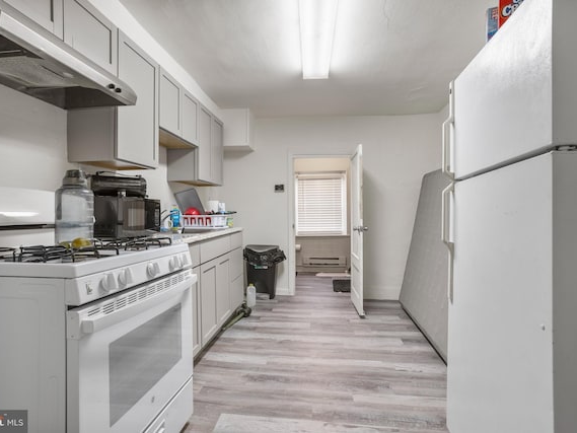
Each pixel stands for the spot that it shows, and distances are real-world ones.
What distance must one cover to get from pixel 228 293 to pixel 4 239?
1909 millimetres

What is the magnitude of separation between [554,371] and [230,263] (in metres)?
2.65

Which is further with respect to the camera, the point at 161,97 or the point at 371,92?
the point at 371,92

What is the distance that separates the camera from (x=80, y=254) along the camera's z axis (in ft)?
3.86

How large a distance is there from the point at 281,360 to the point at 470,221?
174 centimetres

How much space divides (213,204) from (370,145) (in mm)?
2212

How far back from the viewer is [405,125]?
13.6 feet

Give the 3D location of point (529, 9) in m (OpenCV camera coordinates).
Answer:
(0.65, -0.55, 0.86)

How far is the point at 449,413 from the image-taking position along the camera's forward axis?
5.13 feet

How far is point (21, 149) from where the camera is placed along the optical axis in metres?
1.47

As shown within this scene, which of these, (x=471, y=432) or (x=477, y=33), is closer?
(x=471, y=432)

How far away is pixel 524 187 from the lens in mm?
891

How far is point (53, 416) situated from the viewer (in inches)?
37.1

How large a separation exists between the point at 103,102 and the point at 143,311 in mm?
1158

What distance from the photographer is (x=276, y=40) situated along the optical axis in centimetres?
235

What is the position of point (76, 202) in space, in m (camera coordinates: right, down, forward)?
(-1.10, -0.07, 1.63)

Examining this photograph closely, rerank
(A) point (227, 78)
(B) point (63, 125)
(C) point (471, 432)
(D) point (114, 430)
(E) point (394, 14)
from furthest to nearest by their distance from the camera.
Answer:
(A) point (227, 78), (E) point (394, 14), (B) point (63, 125), (C) point (471, 432), (D) point (114, 430)

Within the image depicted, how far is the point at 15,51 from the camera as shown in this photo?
1130mm

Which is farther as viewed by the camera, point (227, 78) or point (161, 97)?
point (227, 78)

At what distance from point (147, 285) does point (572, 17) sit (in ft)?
5.10

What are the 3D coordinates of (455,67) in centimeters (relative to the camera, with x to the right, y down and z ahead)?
(148, -132, 285)

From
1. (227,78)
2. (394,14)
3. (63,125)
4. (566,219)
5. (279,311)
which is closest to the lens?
(566,219)

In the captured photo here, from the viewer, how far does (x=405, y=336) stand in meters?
2.88
